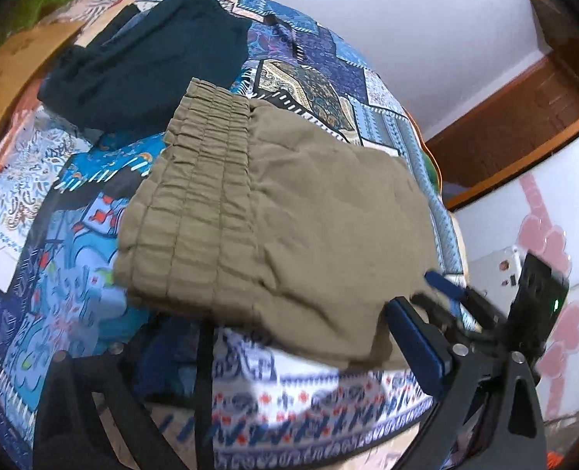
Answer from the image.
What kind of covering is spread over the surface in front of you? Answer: A colourful patterned fabric
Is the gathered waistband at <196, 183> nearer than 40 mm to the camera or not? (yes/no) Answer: no
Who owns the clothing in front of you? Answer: Can't tell from the photo
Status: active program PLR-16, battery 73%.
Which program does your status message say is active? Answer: The active program is PLR-16.
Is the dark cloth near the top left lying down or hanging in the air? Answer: Lying down
